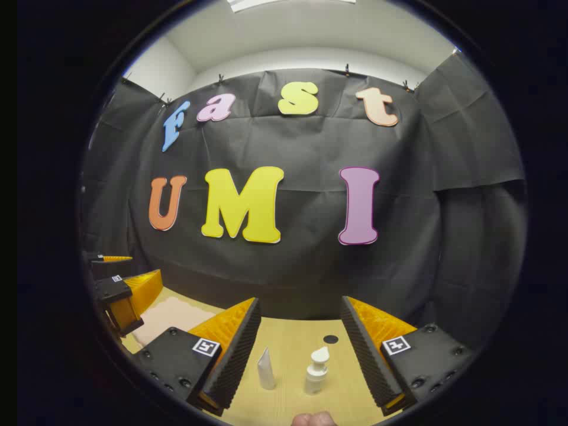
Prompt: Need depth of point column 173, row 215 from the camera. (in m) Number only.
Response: 0.867

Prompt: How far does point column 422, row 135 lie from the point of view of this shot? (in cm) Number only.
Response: 74.6

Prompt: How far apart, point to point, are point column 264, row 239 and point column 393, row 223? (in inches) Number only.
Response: 21.0

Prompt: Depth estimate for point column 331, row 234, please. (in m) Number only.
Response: 0.714

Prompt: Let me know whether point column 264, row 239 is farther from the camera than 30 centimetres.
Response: Yes.

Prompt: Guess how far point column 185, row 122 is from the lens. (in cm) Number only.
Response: 89.9

